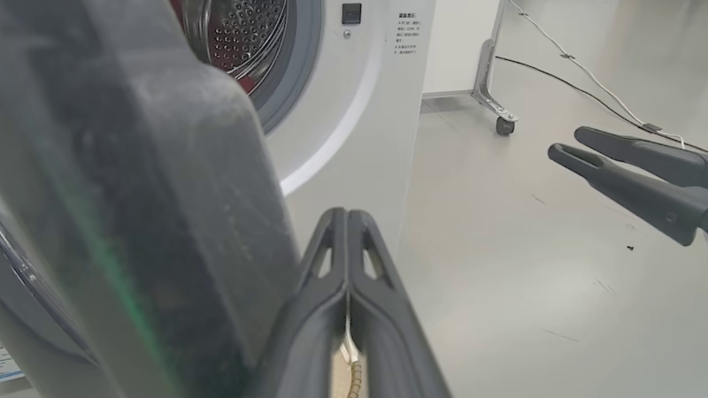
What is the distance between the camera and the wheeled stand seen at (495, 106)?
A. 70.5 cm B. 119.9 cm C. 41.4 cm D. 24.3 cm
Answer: B. 119.9 cm
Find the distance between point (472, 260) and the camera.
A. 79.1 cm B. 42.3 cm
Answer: A. 79.1 cm
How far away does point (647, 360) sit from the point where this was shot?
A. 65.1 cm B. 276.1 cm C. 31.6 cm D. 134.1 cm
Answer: A. 65.1 cm
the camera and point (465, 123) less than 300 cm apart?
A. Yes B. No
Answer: A. Yes
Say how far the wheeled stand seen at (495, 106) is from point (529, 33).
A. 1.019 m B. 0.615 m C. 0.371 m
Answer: A. 1.019 m
